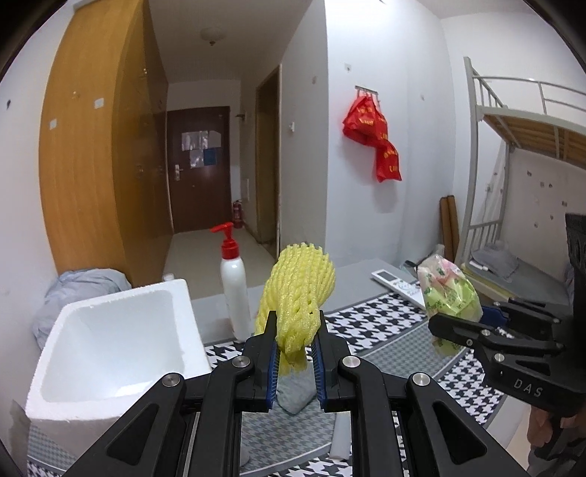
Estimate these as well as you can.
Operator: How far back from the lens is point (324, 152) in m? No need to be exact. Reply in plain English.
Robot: Measured from the camera, point (324, 152) is 1.4 m away.
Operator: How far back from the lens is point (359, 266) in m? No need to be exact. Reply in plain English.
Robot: Measured from the camera, point (359, 266) is 0.6 m away.
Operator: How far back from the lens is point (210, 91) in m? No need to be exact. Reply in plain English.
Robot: Measured from the camera, point (210, 91) is 3.0 m away.
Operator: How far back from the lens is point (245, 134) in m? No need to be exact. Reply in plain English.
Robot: Measured from the camera, point (245, 134) is 3.1 m away.
